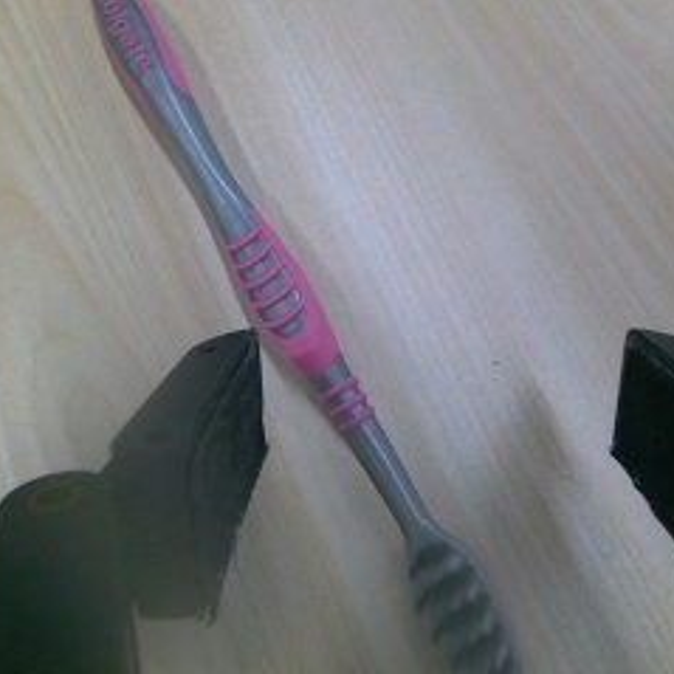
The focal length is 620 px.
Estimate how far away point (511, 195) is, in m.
0.145
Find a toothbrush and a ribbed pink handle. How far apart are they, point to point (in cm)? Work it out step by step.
Toothbrush: pixel (449, 587), depth ≈ 12.2 cm
Ribbed pink handle: pixel (269, 274), depth ≈ 12.7 cm
Gap across the image ≈ 7.3 cm
Depth gap = 12.7 − 12.2 = 0.5 cm
Straight-line distance = √(gap across the image² + depth gap²) = √(7.3² + 0.5²) = 7.3 cm
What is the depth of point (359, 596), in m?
0.122
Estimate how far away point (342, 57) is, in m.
0.153
